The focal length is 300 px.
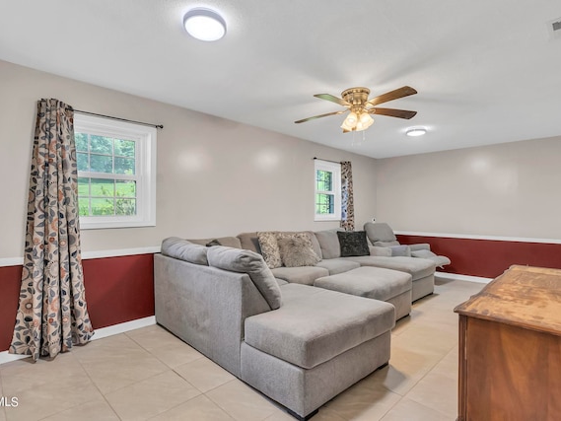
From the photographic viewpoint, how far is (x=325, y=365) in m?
1.86

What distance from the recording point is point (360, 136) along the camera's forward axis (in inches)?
190

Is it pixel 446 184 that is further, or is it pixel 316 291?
pixel 446 184

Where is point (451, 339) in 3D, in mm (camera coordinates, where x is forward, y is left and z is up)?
(2871, -1614, -1222)

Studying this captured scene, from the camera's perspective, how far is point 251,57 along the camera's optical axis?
2322 millimetres

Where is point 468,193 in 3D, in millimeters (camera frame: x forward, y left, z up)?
(5389, -3347, 297)

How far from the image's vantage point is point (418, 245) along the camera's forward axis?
17.6 ft

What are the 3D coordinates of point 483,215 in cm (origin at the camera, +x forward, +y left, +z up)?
(524, -351, -9)

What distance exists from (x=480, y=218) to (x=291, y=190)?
337cm

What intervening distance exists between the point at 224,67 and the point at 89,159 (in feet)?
5.43

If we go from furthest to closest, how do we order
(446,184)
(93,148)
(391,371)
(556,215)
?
(446,184) → (556,215) → (93,148) → (391,371)

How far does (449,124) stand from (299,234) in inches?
97.8

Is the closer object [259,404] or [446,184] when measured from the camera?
[259,404]

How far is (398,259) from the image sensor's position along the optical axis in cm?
436

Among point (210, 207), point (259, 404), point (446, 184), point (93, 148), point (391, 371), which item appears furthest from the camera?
point (446, 184)

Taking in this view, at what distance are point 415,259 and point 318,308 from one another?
2.73 meters

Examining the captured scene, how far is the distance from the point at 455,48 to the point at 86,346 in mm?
3828

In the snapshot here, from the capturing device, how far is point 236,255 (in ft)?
7.23

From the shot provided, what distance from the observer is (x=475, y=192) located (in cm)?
531

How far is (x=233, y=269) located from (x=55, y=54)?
6.97 feet

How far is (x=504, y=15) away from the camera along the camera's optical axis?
70.9 inches

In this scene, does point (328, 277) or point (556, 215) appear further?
point (556, 215)

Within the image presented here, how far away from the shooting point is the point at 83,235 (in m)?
2.84
